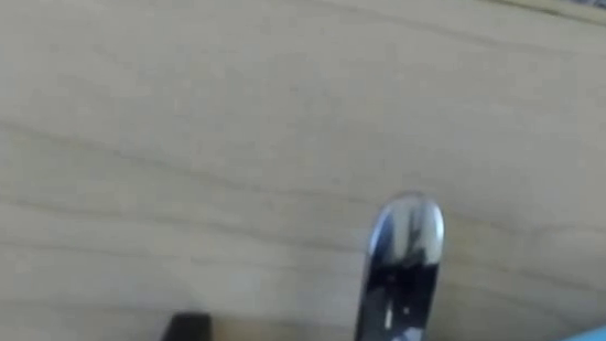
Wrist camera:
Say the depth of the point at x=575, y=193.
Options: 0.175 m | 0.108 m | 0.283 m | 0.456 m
0.175 m
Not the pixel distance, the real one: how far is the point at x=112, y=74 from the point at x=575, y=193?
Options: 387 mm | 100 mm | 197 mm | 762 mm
100 mm
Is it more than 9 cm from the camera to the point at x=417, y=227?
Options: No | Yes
Yes
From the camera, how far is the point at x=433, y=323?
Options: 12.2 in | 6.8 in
6.8 in
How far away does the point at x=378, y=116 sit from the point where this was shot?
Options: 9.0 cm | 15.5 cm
15.5 cm
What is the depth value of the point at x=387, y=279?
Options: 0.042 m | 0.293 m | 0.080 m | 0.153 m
0.153 m
